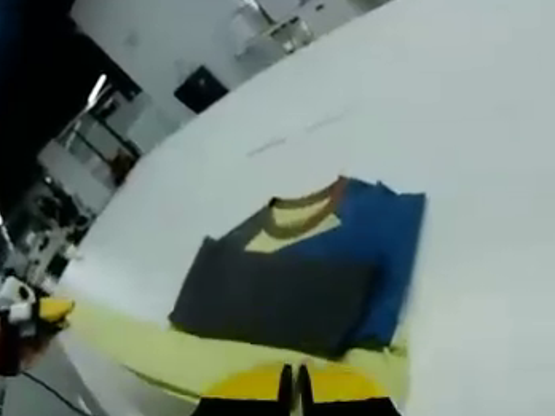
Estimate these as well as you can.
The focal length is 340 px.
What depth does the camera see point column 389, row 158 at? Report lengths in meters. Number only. 0.376
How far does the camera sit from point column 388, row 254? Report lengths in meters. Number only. 0.280
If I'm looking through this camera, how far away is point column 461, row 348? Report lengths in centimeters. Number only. 18.6
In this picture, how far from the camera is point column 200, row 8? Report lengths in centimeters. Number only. 293.2
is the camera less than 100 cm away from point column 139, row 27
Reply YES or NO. NO
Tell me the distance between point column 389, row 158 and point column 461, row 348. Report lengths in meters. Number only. 0.243
